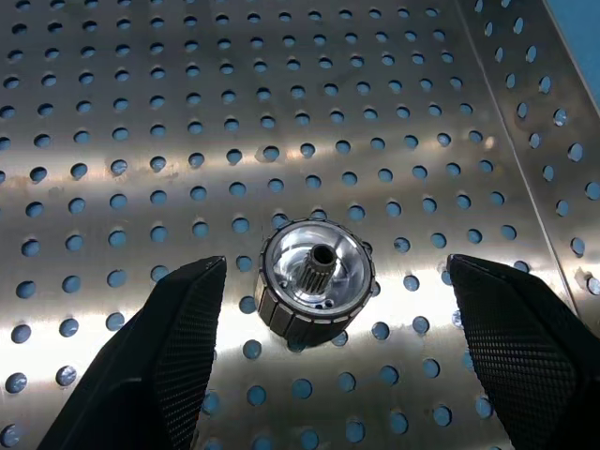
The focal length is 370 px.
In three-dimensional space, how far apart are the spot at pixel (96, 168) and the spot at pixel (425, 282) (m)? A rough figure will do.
Roughly 0.17 m.
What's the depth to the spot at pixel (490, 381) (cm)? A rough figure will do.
Roughly 8 cm.
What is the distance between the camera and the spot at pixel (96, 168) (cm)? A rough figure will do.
Roughly 18 cm.
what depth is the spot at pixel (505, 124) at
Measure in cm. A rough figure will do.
Roughly 20 cm.
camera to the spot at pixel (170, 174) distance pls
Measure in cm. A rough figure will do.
Roughly 18 cm.
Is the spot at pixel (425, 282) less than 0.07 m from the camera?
Nope.
